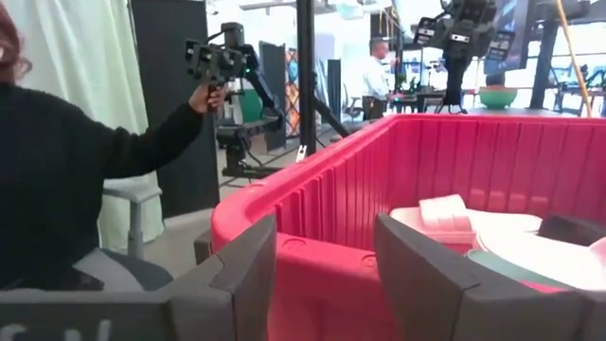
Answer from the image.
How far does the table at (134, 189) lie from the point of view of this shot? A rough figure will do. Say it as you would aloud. ninety-six centimetres
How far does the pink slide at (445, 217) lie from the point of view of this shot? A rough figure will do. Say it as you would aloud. forty-nine centimetres
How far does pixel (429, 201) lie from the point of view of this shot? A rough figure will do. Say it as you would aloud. fifty-three centimetres
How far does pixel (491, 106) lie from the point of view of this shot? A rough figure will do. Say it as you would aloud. one hundred twenty-eight centimetres
